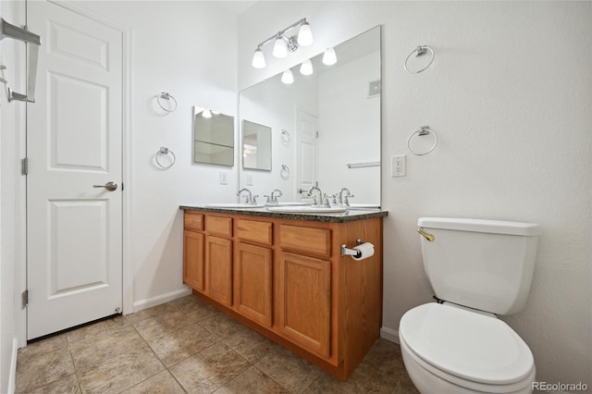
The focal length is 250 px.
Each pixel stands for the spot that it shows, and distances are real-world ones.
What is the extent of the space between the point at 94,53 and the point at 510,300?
2737mm

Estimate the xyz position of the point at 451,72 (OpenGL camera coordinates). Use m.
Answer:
(0.82, 0.65, -1.33)

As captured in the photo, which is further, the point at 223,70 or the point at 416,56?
the point at 223,70

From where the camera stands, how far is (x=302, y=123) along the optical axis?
208cm

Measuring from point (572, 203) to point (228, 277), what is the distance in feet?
5.83

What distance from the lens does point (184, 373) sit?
126cm

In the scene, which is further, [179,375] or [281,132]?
[281,132]

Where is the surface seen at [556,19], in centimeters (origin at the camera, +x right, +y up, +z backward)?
(111, 75, -108)

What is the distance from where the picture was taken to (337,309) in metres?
1.14

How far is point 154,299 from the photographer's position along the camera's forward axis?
2.00m

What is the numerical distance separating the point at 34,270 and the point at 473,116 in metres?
2.58

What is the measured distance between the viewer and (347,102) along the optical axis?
179 cm

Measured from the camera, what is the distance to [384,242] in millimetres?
1577

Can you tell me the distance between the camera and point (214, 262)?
1805 millimetres

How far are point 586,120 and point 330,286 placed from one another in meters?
1.25

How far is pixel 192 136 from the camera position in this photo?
7.30 feet

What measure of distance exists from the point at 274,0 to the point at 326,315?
2503mm

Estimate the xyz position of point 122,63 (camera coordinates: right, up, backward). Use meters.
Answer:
(-1.25, 0.96, -1.83)

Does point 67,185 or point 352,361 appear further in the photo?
point 67,185

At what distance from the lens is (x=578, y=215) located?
1041mm

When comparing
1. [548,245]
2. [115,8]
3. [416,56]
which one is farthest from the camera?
[115,8]

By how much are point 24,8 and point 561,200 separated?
116 inches

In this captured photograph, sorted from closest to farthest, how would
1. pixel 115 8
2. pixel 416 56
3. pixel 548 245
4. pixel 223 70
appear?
pixel 548 245 → pixel 416 56 → pixel 115 8 → pixel 223 70
